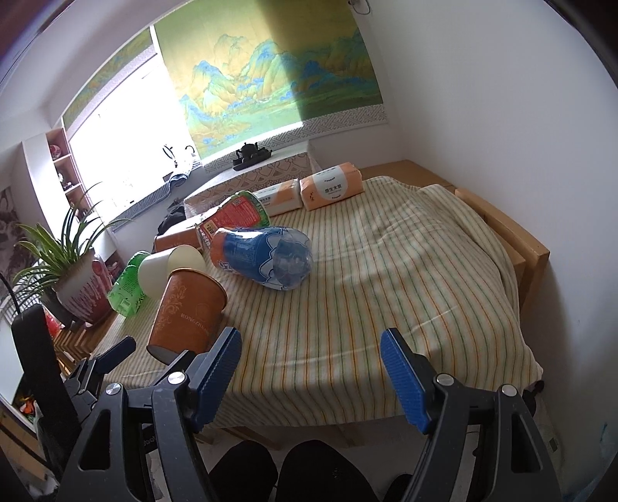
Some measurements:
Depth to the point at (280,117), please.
148 cm.

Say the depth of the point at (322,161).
168 cm.

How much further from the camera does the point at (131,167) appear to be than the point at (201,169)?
35 cm.

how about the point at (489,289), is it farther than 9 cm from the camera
Yes.

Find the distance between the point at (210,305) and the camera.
22 cm.

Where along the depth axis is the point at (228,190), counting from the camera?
111 cm.

